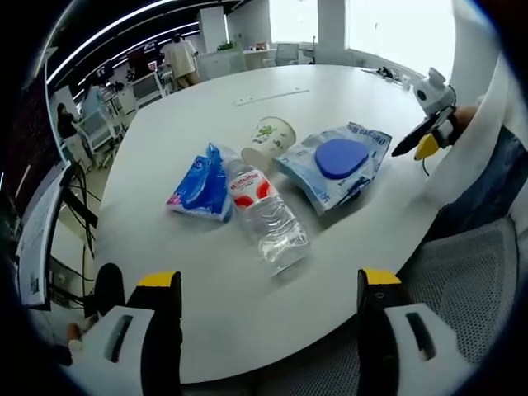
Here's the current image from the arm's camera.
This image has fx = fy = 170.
Query: Find the true width of the bottle. A rough figure will do.
Result: around 2 inches
Query: Can you tell me which is farther away, the cup or the table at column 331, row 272?
Result: the cup
Query: Check which of the bottle and the pouch is farther from the camera.
Result: the pouch
Query: Compute the depth of the blue pack in camera coordinates. A rough figure will do.
Result: around 10 inches
